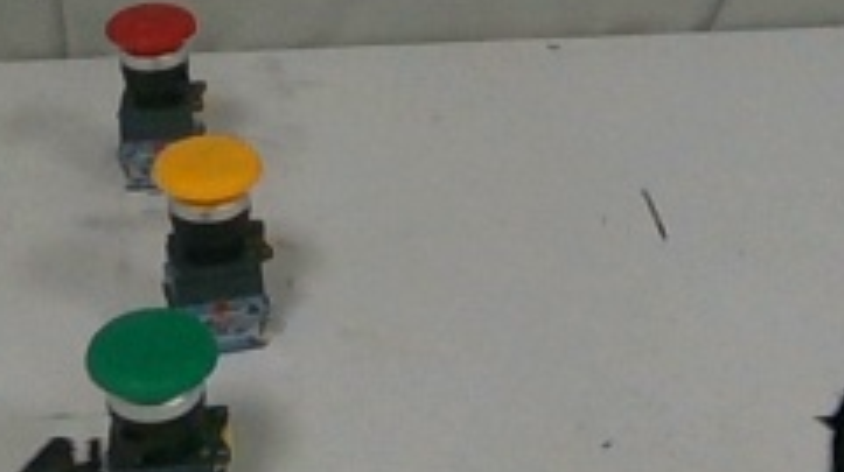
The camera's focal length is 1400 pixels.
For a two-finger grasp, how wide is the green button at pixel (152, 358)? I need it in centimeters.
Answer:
3.6 cm
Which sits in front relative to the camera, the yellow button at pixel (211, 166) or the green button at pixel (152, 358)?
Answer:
the green button
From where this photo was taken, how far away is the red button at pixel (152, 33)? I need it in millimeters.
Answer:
577 mm
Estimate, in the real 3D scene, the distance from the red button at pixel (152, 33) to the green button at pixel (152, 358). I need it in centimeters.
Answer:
21.2 cm
